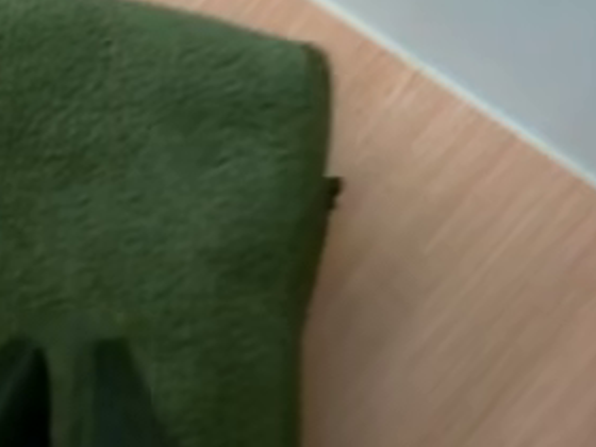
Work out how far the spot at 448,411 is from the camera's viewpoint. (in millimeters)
about 188 mm

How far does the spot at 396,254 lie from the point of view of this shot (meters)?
about 0.202 m

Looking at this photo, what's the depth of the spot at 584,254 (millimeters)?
about 198 mm

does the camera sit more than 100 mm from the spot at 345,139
yes

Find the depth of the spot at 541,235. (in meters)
about 0.201 m

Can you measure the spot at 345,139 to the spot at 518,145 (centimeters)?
about 4.1 cm

